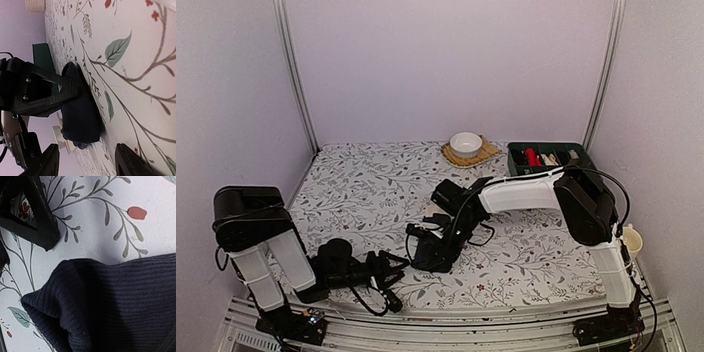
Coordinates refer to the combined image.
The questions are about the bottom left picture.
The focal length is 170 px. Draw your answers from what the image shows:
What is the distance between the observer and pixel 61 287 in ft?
0.226

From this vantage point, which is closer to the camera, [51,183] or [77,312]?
[77,312]

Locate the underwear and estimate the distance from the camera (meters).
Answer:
(136, 304), 0.079 meters

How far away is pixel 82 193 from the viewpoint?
10.4 centimetres

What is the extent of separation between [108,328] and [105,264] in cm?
3.5

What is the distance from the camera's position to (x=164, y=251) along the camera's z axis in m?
0.080

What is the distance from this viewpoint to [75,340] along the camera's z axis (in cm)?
6.6

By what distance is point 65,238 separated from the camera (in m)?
0.110

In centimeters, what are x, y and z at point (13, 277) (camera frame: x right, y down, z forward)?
(-6.7, 1.2, 13.8)

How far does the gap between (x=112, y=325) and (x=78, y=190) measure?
88 millimetres

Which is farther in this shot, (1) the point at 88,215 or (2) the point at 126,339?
(1) the point at 88,215

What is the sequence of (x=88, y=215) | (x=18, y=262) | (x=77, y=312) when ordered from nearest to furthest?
(x=77, y=312) < (x=88, y=215) < (x=18, y=262)

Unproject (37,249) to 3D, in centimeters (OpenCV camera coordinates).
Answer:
(-3.8, -1.1, 12.3)

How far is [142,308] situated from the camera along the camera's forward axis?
7.7cm

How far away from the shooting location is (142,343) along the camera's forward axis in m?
0.076

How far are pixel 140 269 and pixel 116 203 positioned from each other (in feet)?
0.134

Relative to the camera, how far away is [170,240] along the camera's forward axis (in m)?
0.078
